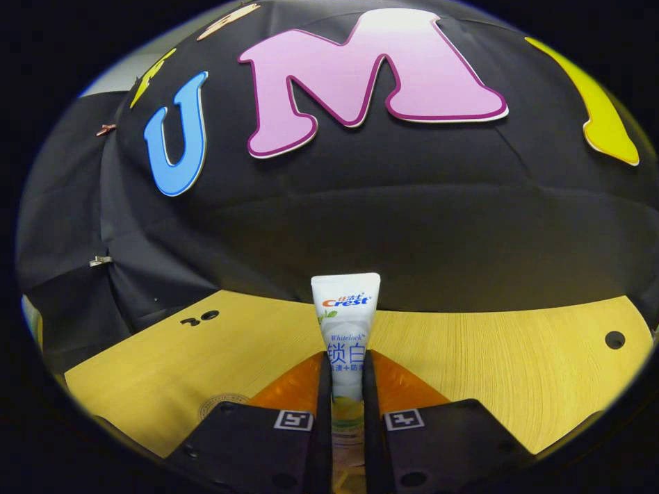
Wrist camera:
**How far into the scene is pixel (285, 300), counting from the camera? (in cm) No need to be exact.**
Pixel (285, 300) sits about 54 centimetres away.

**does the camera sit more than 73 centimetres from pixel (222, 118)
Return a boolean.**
false

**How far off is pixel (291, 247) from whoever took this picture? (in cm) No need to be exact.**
It's 40 centimetres away.

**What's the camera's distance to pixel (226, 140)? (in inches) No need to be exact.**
It's about 13 inches away.

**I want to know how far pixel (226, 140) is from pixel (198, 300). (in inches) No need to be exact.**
Approximately 24 inches.

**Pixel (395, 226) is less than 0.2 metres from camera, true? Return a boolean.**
false

